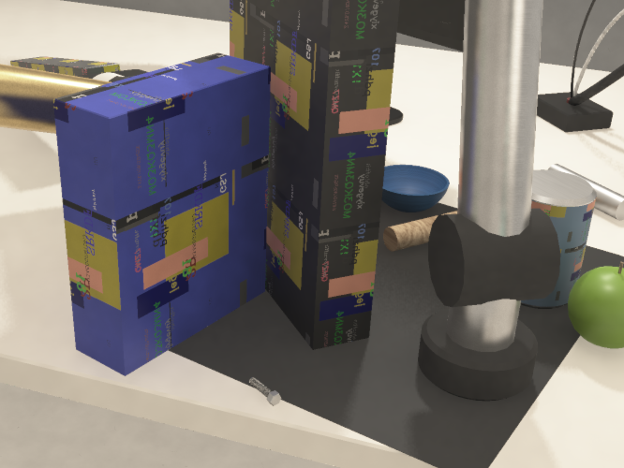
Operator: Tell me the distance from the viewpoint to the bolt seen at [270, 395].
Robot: The distance between the lens and the bolt seen at [270, 395] is 668mm.
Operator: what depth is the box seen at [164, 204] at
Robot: The estimated depth of the box seen at [164, 204] from the camera is 670mm.
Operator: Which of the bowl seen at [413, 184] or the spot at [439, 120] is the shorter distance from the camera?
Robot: The nearer to the camera, of the bowl seen at [413, 184] and the spot at [439, 120], is the bowl seen at [413, 184].
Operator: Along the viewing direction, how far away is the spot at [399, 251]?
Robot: The spot at [399, 251] appears at a camera distance of 903mm.
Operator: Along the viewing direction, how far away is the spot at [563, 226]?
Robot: In camera coordinates, the spot at [563, 226] has a depth of 772mm.
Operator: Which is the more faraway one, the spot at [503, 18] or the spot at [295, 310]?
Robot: In this photo, of the spot at [503, 18] and the spot at [295, 310], the more distant one is the spot at [295, 310].
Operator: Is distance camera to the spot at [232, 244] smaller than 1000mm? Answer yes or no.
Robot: yes
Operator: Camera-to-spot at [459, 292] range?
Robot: The spot at [459, 292] lies at roughly 647mm from the camera.
